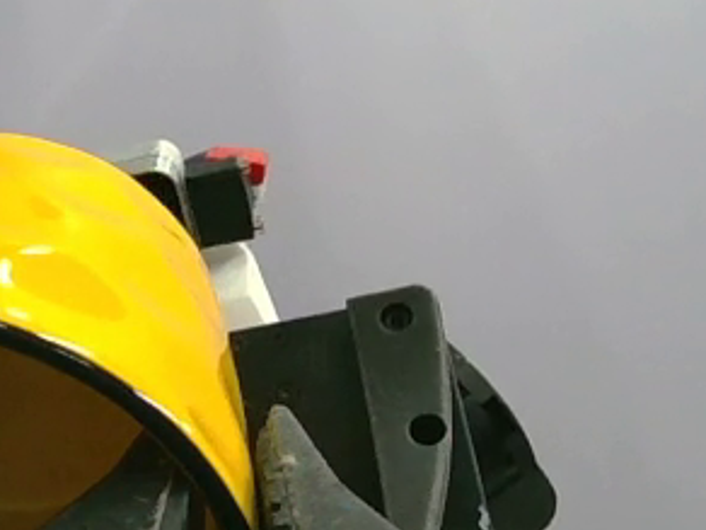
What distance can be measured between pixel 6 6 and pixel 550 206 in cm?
41.6

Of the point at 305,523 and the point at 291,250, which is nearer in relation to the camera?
the point at 305,523

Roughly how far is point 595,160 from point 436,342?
483 millimetres

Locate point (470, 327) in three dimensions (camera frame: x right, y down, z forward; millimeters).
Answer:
(78, 43, 655)

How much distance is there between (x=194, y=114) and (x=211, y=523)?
576mm

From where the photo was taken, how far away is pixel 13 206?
0.122m

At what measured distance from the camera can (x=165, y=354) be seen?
0.111 metres

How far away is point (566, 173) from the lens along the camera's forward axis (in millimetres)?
673

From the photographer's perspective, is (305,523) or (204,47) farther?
(204,47)

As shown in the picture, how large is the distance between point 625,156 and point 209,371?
59.9 cm

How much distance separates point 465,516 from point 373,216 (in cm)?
44.9

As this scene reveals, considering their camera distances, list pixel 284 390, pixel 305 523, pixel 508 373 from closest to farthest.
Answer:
pixel 305 523 < pixel 284 390 < pixel 508 373

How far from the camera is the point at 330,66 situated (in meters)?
0.673

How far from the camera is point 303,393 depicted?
0.227 metres

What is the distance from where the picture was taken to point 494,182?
2.192 feet

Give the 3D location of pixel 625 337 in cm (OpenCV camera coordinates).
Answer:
(18.1, 5.0, 66.1)

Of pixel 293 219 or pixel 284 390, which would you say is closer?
pixel 284 390

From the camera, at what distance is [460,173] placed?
2.189 feet

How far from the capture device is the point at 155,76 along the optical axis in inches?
26.35

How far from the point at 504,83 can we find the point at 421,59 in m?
0.059

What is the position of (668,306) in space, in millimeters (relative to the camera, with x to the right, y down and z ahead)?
(211, 29, 667)

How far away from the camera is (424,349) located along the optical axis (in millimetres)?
223

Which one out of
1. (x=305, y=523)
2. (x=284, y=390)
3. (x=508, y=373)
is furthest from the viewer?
(x=508, y=373)
